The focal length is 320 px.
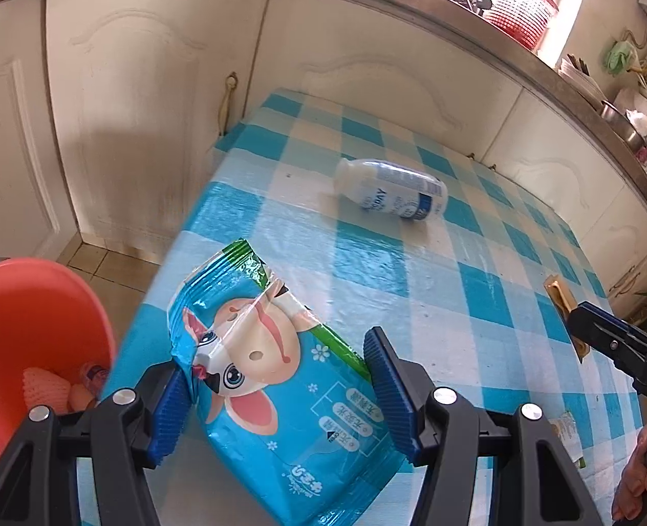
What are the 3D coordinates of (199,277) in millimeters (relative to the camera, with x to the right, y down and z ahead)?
(-49, 6, 119)

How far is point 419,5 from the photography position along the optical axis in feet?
0.948

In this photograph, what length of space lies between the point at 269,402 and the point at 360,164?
183mm

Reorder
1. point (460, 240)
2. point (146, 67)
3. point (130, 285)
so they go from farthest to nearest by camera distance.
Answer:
point (130, 285)
point (146, 67)
point (460, 240)

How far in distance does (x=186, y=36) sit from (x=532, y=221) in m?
0.586

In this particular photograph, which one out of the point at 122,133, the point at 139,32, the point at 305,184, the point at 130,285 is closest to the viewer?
the point at 305,184

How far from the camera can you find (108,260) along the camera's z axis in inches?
28.79

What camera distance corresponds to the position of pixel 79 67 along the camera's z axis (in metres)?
0.340

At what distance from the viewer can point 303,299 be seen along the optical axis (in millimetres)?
178

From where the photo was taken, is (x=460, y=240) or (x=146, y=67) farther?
(x=146, y=67)

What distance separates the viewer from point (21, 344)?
0.748 ft

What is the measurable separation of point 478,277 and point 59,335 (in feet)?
1.450

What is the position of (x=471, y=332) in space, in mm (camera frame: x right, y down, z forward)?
(109, 50, 207)

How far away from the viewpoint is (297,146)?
0.294m

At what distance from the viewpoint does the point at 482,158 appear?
476 millimetres

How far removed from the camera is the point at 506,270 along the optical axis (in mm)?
279

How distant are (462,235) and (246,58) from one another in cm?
36.9

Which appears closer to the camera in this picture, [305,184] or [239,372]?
[239,372]

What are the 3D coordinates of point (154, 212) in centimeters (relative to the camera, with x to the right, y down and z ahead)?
(-36.2, -11.0, 60.3)

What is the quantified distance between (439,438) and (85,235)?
0.915 m

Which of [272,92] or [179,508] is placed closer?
[179,508]

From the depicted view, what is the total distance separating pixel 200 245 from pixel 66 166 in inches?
24.42

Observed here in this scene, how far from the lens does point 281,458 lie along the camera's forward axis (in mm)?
89
